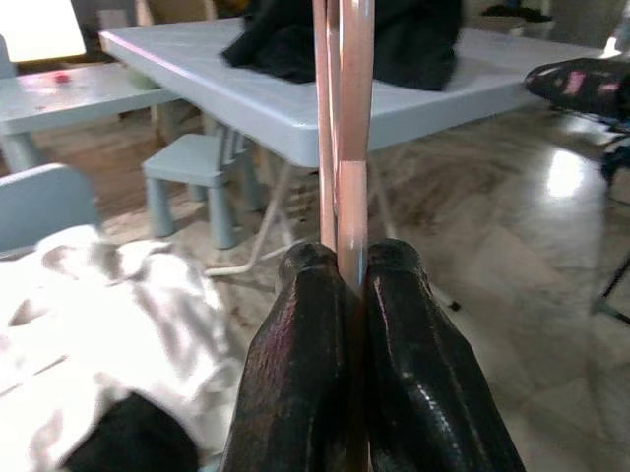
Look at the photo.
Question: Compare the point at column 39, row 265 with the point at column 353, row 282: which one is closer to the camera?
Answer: The point at column 353, row 282, I think.

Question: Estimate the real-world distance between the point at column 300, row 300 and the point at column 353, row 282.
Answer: Estimated: 14 mm.

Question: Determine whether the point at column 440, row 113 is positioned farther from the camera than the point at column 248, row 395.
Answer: Yep

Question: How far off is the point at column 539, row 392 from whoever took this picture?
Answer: Looks like 960 mm.

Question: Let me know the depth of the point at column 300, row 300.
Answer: The depth is 67 mm.

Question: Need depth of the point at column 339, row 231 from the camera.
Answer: Around 81 mm.

